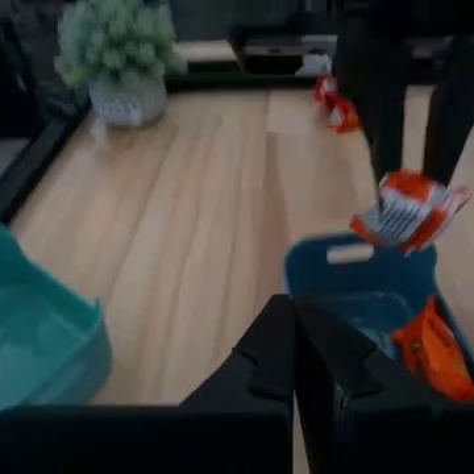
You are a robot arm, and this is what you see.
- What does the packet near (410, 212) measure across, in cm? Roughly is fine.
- Somewhere near 3 cm.
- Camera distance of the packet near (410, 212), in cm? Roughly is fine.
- I'd estimate 17 cm.
